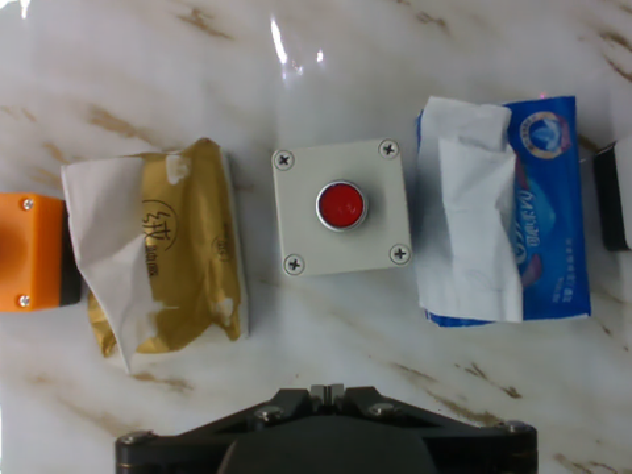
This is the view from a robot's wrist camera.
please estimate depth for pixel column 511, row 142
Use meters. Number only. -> 0.36
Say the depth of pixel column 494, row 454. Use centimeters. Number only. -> 12
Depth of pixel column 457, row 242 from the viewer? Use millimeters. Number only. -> 355
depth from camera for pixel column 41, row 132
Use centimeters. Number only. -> 44
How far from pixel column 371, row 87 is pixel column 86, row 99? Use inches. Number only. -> 8
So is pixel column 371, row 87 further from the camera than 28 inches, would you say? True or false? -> False.
